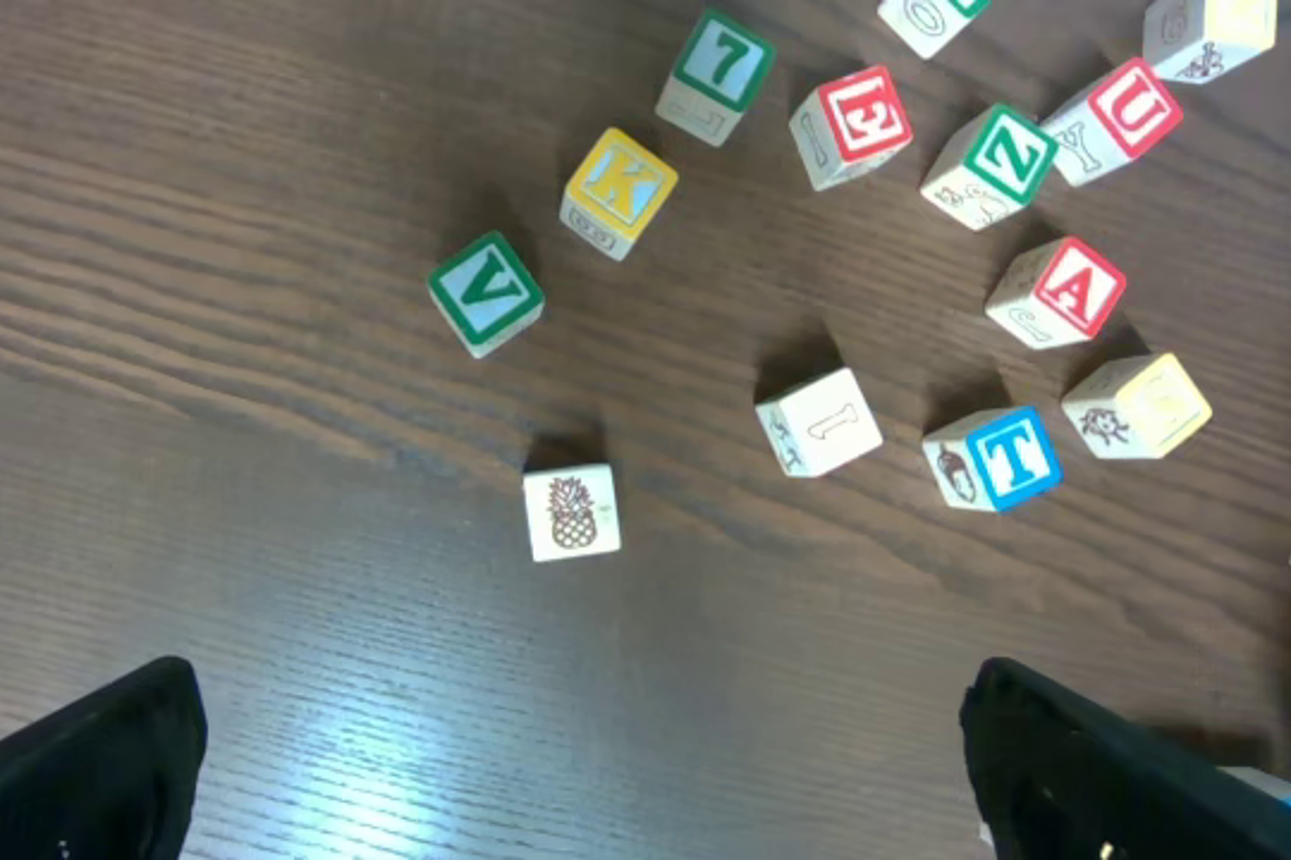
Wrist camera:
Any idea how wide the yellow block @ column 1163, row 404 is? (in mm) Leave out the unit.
28

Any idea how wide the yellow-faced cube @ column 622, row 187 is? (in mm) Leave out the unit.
31

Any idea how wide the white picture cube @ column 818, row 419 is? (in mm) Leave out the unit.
35

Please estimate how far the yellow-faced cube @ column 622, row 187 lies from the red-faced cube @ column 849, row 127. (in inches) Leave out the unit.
3

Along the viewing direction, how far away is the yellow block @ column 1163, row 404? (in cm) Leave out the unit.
29

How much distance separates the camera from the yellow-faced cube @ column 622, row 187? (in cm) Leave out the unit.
27

